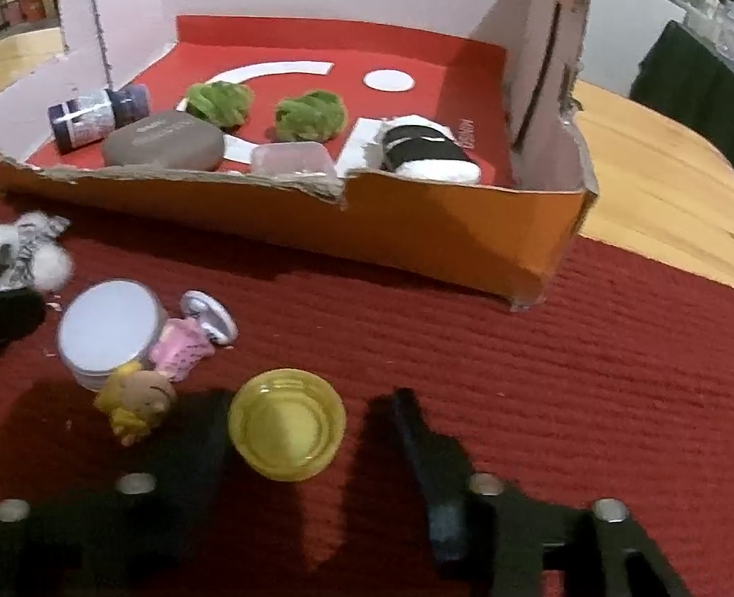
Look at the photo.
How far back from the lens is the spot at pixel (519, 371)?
0.140 meters.
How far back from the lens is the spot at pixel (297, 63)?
0.269 meters.
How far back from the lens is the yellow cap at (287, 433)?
0.107 meters.
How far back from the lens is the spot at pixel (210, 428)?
0.092 meters.
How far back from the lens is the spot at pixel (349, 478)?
0.114 meters.
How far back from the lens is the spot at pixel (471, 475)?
0.084 meters.
